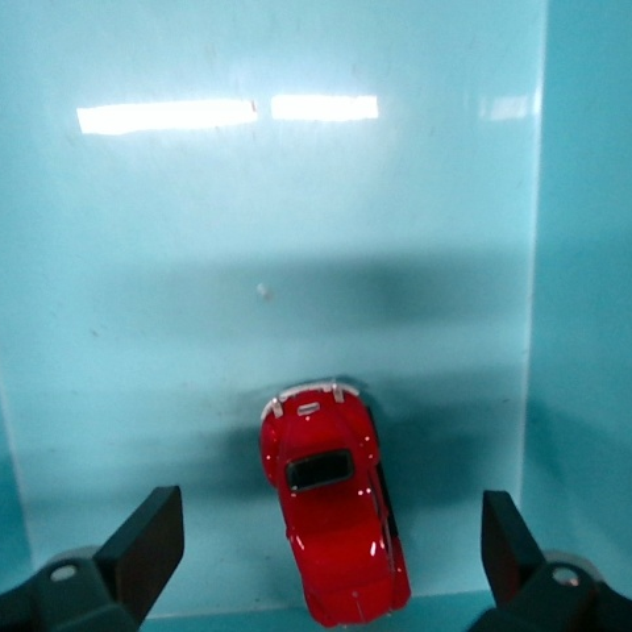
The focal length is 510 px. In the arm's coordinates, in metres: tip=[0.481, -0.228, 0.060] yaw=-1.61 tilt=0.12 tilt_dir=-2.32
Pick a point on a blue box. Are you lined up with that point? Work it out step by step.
Blue box: pixel (631, 265)
Going straight down, the gripper lands at: (334, 470)
Offset right in the picture ≈ 0.090 m
Offset up in the picture ≈ 0.076 m
Picture right, in the arm's axes = (cos(yaw), sin(yaw)) = (cos(-1.61), sin(-1.61)) = (-0.039, -0.999)
Picture up, in the arm's axes = (-sin(yaw), cos(yaw)) = (0.999, -0.039)
Move = offset right * picture right + offset up * picture up = 0.090 * (-0.039, -0.999) + 0.076 * (0.999, -0.039) = (0.072, -0.093) m
New position = tip + move = (0.481, -0.228) + (0.072, -0.093) = (0.553, -0.321) m
Length of the move = sqrt(0.072^2 + (-0.093)^2) = 0.118 m
Lined up (within 0.02 m)? 0.118 >= 0.02, so no
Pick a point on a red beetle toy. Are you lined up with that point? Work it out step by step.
Red beetle toy: pixel (337, 540)
Going straight down, the gripper lands at: (334, 470)
Offset right in the picture ≈ 0.000 m
Offset up in the picture ≈ -0.028 m
Picture right, in the arm's axes = (cos(yaw), sin(yaw)) = (cos(-1.61), sin(-1.61)) = (-0.039, -0.999)
Picture up, in the arm's axes = (-sin(yaw), cos(yaw)) = (0.999, -0.039)
Move = offset right * picture right + offset up * picture up = 0.000 * (-0.039, -0.999) + (-0.028) * (0.999, -0.039) = (-0.028, 0.001) m
New position = tip + move = (0.481, -0.228) + (-0.028, 0.001) = (0.453, -0.227) m
Length of the move = sqrt((-0.028)^2 + 0.001^2) = 0.028 m
Lined up (within 0.02 m)? 0.028 >= 0.02, so no
